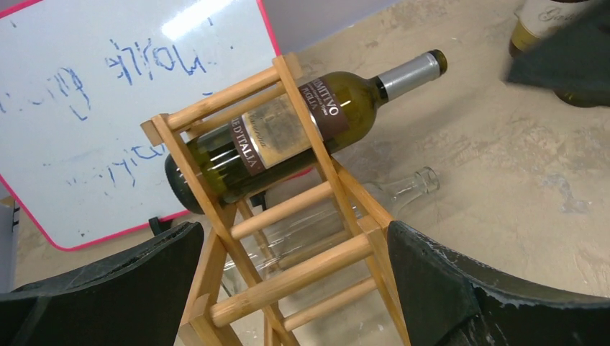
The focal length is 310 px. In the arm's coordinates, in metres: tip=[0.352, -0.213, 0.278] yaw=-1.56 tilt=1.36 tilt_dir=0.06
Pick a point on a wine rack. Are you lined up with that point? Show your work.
Wine rack: at (206, 329)
Where the gripper would land if it went straight down: (339, 291)
Error right in the picture ~ -0.054 m
Error up in the picture ~ -0.041 m
Picture right, in the arm's axes = (cos(yaw), sin(yaw)) = (cos(-1.56), sin(-1.56)) = (0.011, -1.000)
Picture up, in the arm's axes = (-sin(yaw), cos(yaw)) = (1.000, 0.011)
Move = error right * picture right + error up * picture up = -0.054 * (0.011, -1.000) + (-0.041) * (1.000, 0.011) = (-0.042, 0.054) m
Target = tip + move = (0.352, -0.213) + (-0.042, 0.054) = (0.310, -0.159) m
Distance to move = sqrt((-0.042)**2 + 0.054**2) = 0.068 m
Lined up (within 0.02 m)? 0.068 >= 0.02, so no
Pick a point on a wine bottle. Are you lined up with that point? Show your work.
Wine bottle: at (255, 151)
Where the gripper would land if it went straight down: (339, 291)
Error right in the picture ~ -0.056 m
Error up in the picture ~ 0.101 m
Picture right, in the arm's axes = (cos(yaw), sin(yaw)) = (cos(-1.56), sin(-1.56)) = (0.011, -1.000)
Picture up, in the arm's axes = (-sin(yaw), cos(yaw)) = (1.000, 0.011)
Move = error right * picture right + error up * picture up = -0.056 * (0.011, -1.000) + 0.101 * (1.000, 0.011) = (0.100, 0.057) m
Target = tip + move = (0.352, -0.213) + (0.100, 0.057) = (0.452, -0.156) m
Distance to move = sqrt(0.100**2 + 0.057**2) = 0.115 m
Lined up (within 0.02 m)? 0.115 >= 0.02, so no
